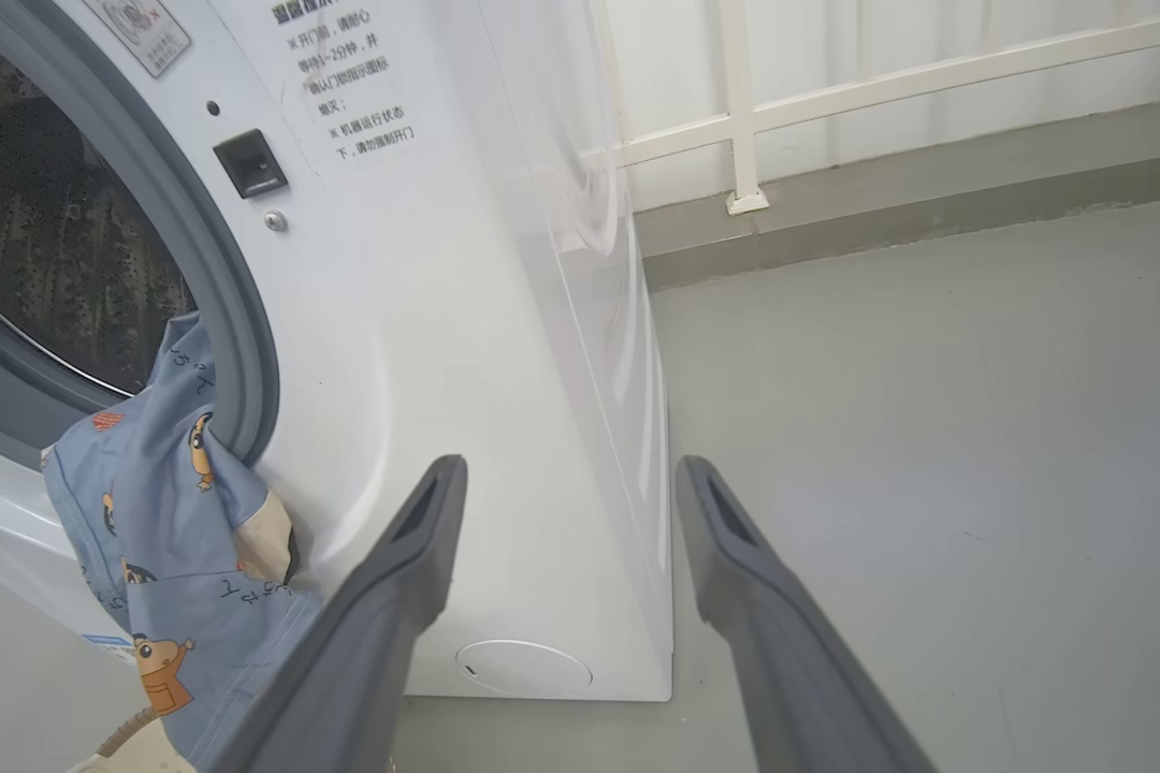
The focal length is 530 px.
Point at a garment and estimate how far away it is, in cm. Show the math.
Location: (174, 519)
Edge pixels: (88, 585), (279, 500)
Span in the image = sqrt((279 - 88)**2 + (585 - 500)**2) = 209 px
True span ~ 11.8 cm
Depth = focal length * true span / span in the image = 530 * 11.8 / 209 = 29.9 cm
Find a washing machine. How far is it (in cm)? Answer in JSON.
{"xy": [313, 168], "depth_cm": 16.9}
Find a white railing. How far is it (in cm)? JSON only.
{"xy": [818, 100], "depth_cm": 77.1}
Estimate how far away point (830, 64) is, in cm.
75.7
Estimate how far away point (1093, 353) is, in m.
0.54
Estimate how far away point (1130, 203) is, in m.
0.71
